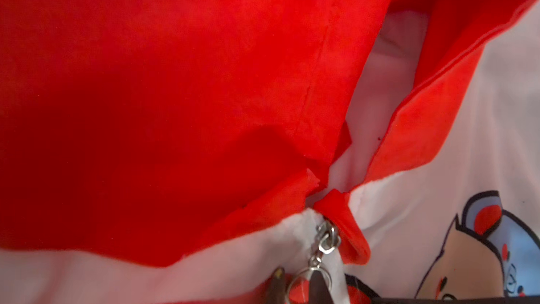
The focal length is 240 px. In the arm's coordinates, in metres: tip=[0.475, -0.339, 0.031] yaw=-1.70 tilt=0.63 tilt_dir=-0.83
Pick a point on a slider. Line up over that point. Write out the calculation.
Slider: at (328, 242)
Going straight down, the gripper lands at: (287, 275)
Offset right in the image ≈ 0.019 m
Offset up in the image ≈ 0.011 m
Image right, in the arm's axes = (cos(yaw), sin(yaw)) = (cos(-1.70), sin(-1.70)) = (-0.129, -0.992)
Image up, in the arm's axes = (-sin(yaw), cos(yaw)) = (0.992, -0.129)
Move = offset right × image right + offset up × image up = 0.019 × (-0.129, -0.992) + 0.011 × (0.992, -0.129) = (0.008, -0.020) m
New position = tip + move = (0.475, -0.339) + (0.008, -0.020) = (0.483, -0.359) m
Length of the move = √(0.008² + (-0.020)²) = 0.022 m
Lined up before moving (within 0.02 m)? 0.022 ≥ 0.02, so no
